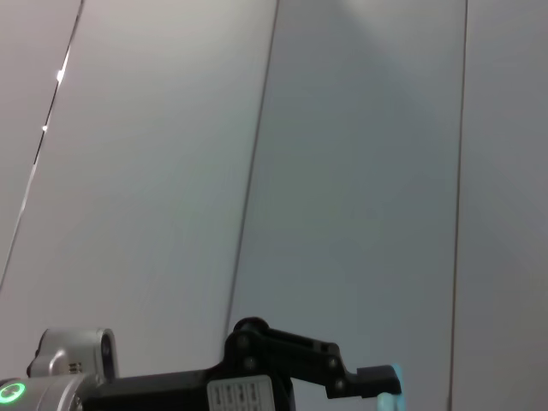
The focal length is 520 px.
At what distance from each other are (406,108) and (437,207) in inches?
6.42

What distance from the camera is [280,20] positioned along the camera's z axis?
1.026 m

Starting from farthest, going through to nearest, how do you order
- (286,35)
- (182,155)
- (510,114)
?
(286,35), (182,155), (510,114)

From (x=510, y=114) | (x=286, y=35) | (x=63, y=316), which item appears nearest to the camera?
(x=510, y=114)

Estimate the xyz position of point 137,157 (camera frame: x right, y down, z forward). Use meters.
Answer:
(-0.226, -0.078, 0.825)

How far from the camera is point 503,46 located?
0.657 meters

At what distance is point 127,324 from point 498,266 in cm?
52.5

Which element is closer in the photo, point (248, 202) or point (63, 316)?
point (63, 316)

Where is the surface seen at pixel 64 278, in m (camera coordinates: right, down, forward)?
(-0.303, 0.101, 0.735)

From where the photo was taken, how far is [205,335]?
2.821ft

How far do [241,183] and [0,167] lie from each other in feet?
1.268

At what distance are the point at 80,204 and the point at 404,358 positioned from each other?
49.7cm

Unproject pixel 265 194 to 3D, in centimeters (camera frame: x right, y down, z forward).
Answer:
(-2.6, -2.2, 90.4)

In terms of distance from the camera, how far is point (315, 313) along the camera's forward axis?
2.426ft

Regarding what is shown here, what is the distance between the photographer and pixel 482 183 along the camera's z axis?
2.039 feet

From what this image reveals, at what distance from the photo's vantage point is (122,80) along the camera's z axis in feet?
2.713

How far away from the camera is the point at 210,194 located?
898 mm

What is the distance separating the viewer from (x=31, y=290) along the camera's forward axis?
2.317 ft

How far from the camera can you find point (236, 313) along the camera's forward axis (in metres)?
0.865

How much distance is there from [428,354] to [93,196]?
51.4cm

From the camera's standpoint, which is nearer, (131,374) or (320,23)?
(131,374)

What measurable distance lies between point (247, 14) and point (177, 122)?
11.09 inches

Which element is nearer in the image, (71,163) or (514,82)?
(514,82)
